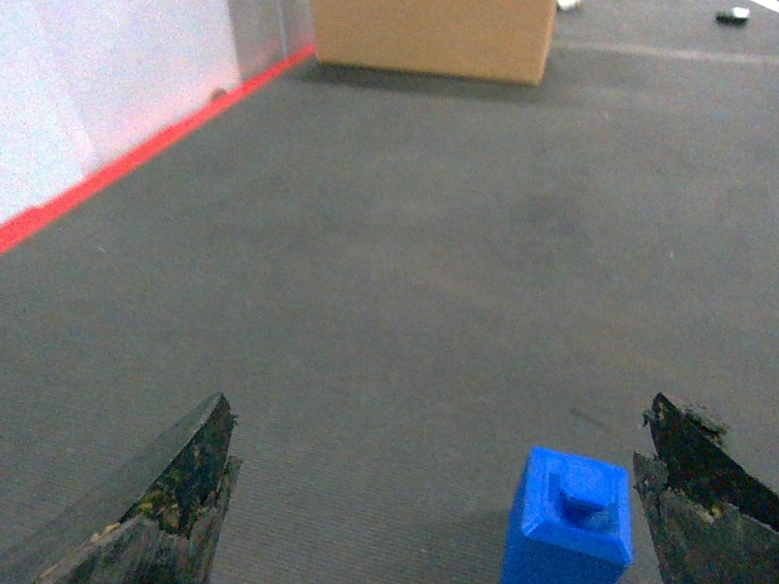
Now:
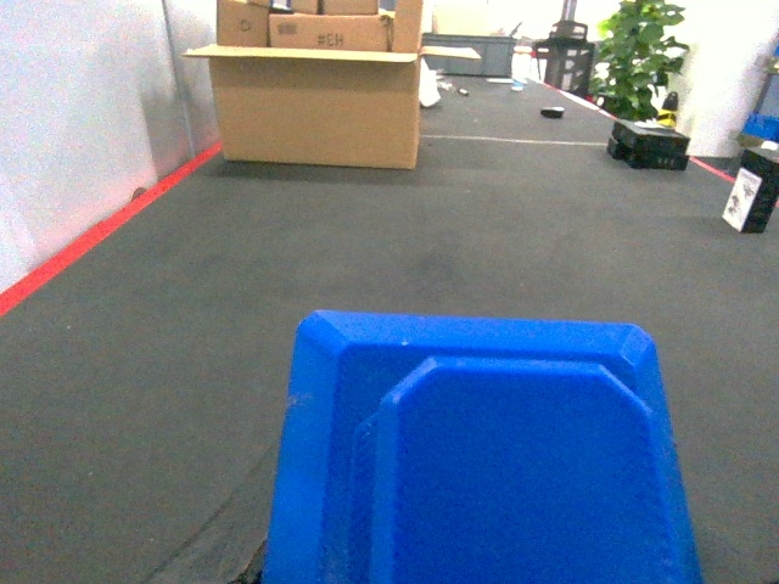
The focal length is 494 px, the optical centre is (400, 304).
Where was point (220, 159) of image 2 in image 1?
[313, 62]
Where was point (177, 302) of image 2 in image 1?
[225, 230]
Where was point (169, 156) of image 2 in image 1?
[257, 53]
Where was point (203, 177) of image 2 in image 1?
[290, 81]
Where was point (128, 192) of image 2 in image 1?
[206, 93]
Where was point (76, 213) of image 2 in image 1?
[142, 114]
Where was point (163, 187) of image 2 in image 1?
[245, 91]
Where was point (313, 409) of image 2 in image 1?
moved
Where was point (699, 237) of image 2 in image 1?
out of view
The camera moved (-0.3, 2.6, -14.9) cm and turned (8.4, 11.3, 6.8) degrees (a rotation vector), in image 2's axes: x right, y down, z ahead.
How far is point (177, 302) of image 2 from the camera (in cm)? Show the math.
In image 1: (225, 230)
Lens distortion: small
With the camera's turn undone = (225, 230) rotated by (-8.4, -11.3, -6.8) degrees = (104, 329)
Parallax in x = 104 - 177 = -73 px
Pixels from centre = 104 - 400 = -296 px
Depth = (focal length * move right - pixels from centre * move ahead) / parallax = (494 * (-0.3) - (-296) * (-14.9)) / (-73) = (-148.2 - 4410.4) / (-73) = -4558.6 / (-73) = 62.4 cm
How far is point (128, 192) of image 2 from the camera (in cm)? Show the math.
In image 1: (206, 93)
Lens distortion: small
With the camera's turn undone = (206, 93) rotated by (-8.4, -11.3, -6.8) degrees = (74, 188)
Parallax in x = 74 - 128 = -54 px
Pixels from centre = 74 - 400 = -326 px
Depth = (focal length * move right - pixels from centre * move ahead) / parallax = (494 * (-0.3) - (-326) * (-14.9)) / (-54) = (-148.2 - 4857.4) / (-54) = -5005.6 / (-54) = 92.7 cm
